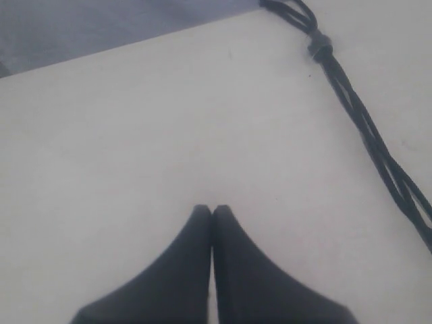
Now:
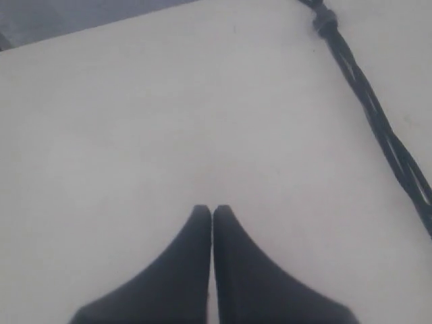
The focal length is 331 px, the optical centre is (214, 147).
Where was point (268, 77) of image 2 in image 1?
[266, 102]
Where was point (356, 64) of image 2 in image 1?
[352, 89]
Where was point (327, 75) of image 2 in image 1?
[324, 100]
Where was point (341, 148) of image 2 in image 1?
[340, 173]
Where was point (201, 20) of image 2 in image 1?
[198, 46]
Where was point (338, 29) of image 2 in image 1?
[333, 54]
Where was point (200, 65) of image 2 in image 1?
[198, 91]
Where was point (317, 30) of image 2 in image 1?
[313, 55]
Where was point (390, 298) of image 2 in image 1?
out of view
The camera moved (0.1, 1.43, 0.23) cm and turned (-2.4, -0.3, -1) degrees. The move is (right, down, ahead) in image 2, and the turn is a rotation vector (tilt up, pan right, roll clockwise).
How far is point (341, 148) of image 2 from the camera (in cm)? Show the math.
Match in image 1: (340, 173)
Lens distortion: small
Corrected for the turn = (340, 173) rotated by (2.4, 0.3, 1) degrees = (341, 161)
Disparity in y = 161 − 148 = 13 px
Pixels from centre = 161 − 147 = 14 px
Depth = (focal length × move down − pixels from centre × move ahead) / disparity = (331 × 1.43 − 14 × 0.23) / 13 = (473.33 − 3.22) / 13 = 470.11 / 13 = 36.2 cm
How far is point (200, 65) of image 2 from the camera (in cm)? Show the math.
Match in image 1: (198, 91)
Lens distortion: small
Corrected for the turn = (198, 91) rotated by (2.4, 0.3, 1) degrees = (201, 76)
Disparity in y = 76 − 65 = 11 px
Pixels from centre = 76 − 147 = -71 px
Depth = (focal length × move down − pixels from centre × move ahead) / disparity = (331 × 1.43 − (-71) × 0.23) / 11 = (473.33 − (-16.33)) / 11 = 489.66 / 11 = 44.5 cm
